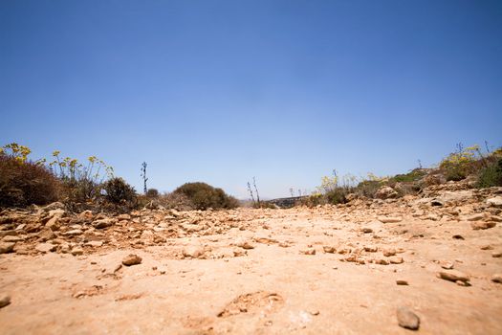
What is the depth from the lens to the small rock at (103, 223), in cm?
463.5
